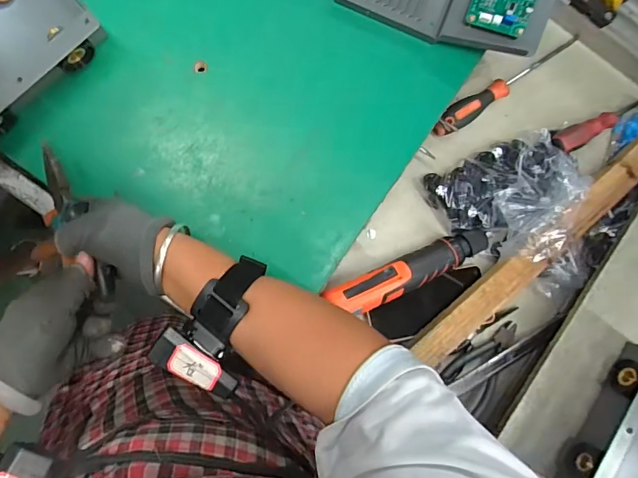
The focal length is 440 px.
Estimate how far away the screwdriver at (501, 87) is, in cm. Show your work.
Edges: (431, 133), (578, 35)
Actual size across the line of sight ≈ 22.5 cm
Size in the image = √((578 - 431)² + (133 - 35)²) = 177 px
Distance from the camera = focal length × actual size / size in the image = 440 × 22.5 / 177 = 55.9 cm
